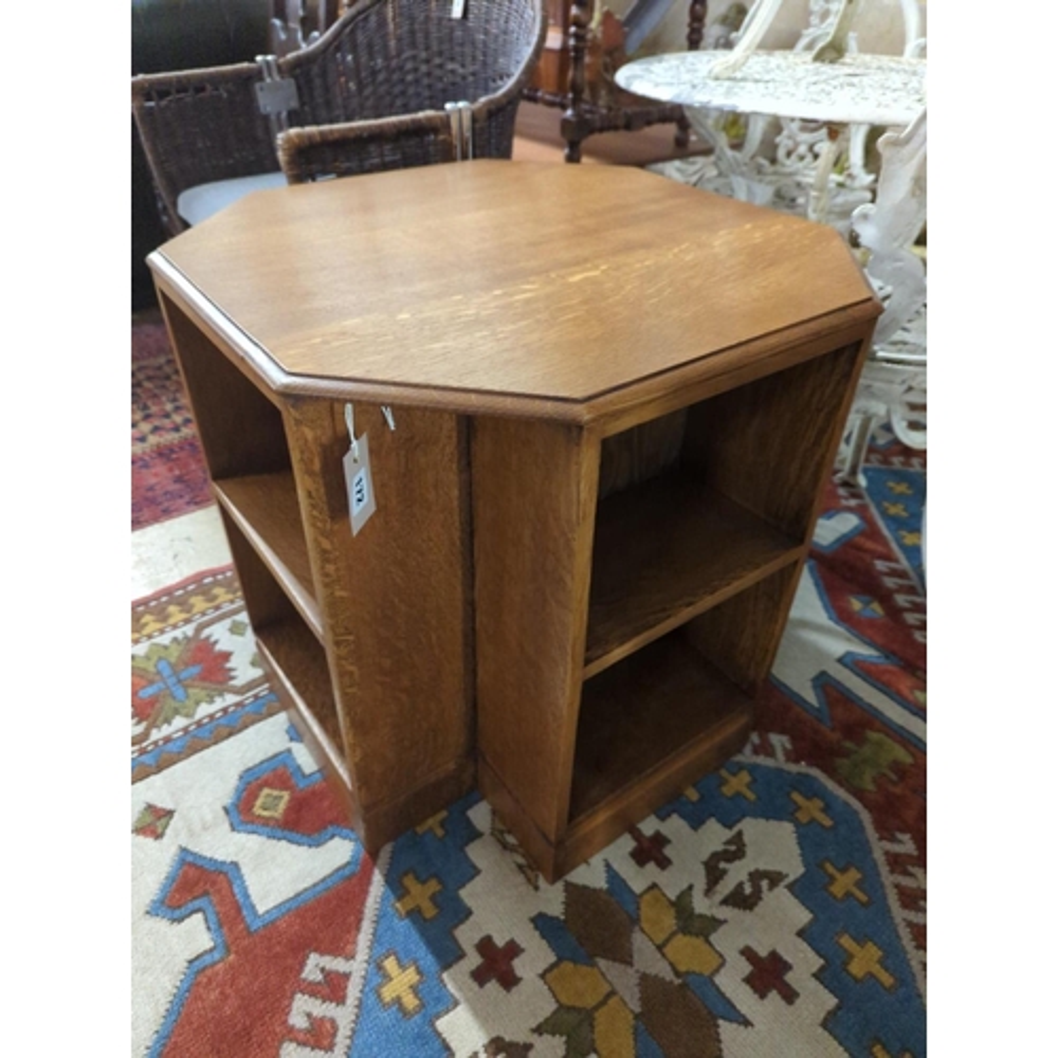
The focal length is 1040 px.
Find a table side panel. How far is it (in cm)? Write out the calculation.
Pixel: (532, 602)
Edge pixels: (532, 424), (549, 838)
Apparent size = √((549 - 532)² + (838 - 424)²) = 414 px
Real size ≈ 39.2 cm
Distance from the camera = focal length · real size / apparent size = 1040 · 39.2 / 414 = 98.5 cm
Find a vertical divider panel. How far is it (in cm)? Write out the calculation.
Pixel: (394, 604)
Edge pixels: (373, 405), (415, 819)
Apparent size = √((415 - 373)² + (819 - 405)²) = 416 px
Real size ≈ 41.2 cm
Distance from the camera = focal length · real size / apparent size = 1040 · 41.2 / 416 = 103.0 cm
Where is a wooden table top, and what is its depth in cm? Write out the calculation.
Pixel: (506, 282)
Edge pixels: (163, 282), (862, 276)
Apparent size = √((862 - 163)² + (282 - 276)²) = 699 px
Real size ≈ 65.6 cm
Distance from the camera = focal length · real size / apparent size = 1040 · 65.6 / 699 = 97.6 cm
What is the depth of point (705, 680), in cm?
131.8
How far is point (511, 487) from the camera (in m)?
0.952
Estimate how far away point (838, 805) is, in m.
1.280
